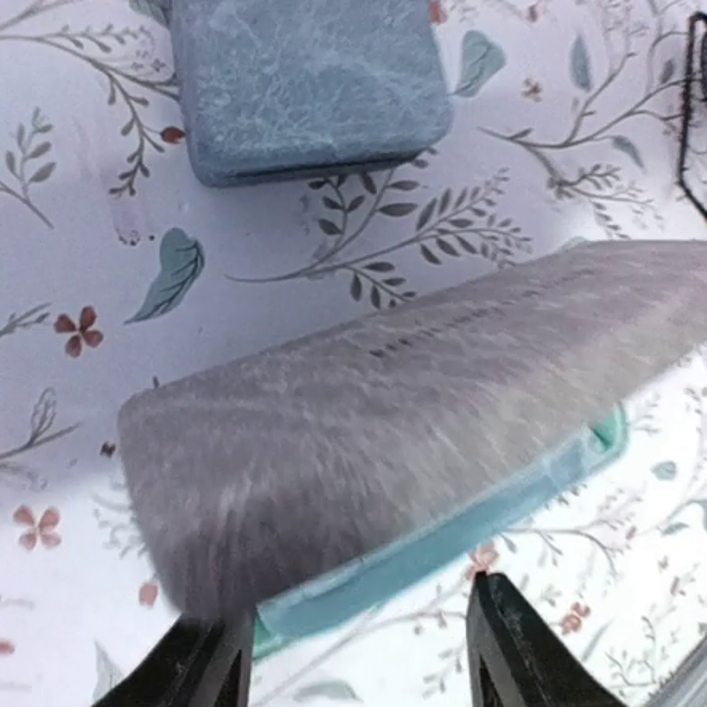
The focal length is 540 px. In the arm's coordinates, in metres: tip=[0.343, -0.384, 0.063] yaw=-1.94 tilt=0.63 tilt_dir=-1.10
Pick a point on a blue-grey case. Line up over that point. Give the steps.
Blue-grey case: pixel (308, 66)
Spot straight below the gripper: (267, 506)
Error right in the image: about -0.002 m
Error up in the image: about 0.112 m
Image right, in the arm's axes = (cos(yaw), sin(yaw)) = (cos(-1.94), sin(-1.94)) = (-0.361, -0.933)
Image up, in the arm's axes = (-sin(yaw), cos(yaw)) = (0.933, -0.361)
Move = error right * image right + error up * image up = -0.002 * (-0.361, -0.933) + 0.112 * (0.933, -0.361) = (0.105, -0.039) m
Target = tip + move = (0.343, -0.384) + (0.105, -0.039) = (0.448, -0.423) m
Length of the move = sqrt(0.105^2 + (-0.039)^2) = 0.112 m
Already lined up (within 0.02 m)? 0.112 >= 0.02, so no
